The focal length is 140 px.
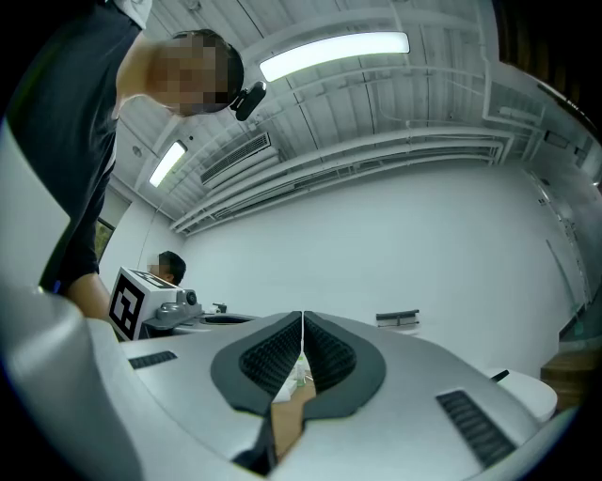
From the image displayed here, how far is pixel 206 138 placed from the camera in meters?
1.455

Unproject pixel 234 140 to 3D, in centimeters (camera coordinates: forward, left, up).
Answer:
(154.0, 90.1, 133.5)

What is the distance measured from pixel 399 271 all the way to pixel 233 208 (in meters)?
2.470

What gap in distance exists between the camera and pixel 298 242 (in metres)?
1.523

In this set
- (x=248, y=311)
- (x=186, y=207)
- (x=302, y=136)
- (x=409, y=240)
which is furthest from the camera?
(x=186, y=207)

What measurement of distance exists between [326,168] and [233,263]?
5.501ft

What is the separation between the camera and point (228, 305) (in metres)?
1.491

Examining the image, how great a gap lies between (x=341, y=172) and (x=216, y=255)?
2207mm

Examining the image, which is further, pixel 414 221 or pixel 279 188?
pixel 279 188

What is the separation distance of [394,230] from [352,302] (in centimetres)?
72.9

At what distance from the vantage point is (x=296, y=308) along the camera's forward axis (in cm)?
117.3

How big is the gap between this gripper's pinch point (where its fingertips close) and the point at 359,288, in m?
1.089

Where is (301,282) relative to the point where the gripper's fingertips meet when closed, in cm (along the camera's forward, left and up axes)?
(117.5, 0.7, -32.5)

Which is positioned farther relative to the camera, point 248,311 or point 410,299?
point 248,311

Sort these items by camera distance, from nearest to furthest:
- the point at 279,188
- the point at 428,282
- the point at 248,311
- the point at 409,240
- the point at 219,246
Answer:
1. the point at 428,282
2. the point at 409,240
3. the point at 248,311
4. the point at 279,188
5. the point at 219,246

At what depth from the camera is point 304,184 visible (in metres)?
1.868

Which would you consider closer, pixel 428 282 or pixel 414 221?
pixel 428 282

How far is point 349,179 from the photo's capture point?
169.6 cm

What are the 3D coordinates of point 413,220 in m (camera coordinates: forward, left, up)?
(1.110, -1.013, 0.194)

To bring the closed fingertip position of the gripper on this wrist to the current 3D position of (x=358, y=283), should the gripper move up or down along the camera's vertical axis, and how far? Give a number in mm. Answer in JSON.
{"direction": "down", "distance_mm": 282}

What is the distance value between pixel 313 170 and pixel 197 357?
1.727 m

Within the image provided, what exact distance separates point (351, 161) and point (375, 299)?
1.378m

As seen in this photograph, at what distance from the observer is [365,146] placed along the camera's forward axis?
55.60 inches

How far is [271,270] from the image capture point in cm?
149.3

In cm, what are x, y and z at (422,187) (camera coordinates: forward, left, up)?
(121.1, -128.9, 58.3)

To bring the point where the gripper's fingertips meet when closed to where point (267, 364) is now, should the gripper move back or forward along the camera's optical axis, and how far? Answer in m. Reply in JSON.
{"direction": "back", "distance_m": 0.043}

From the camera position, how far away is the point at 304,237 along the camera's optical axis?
1.526 m
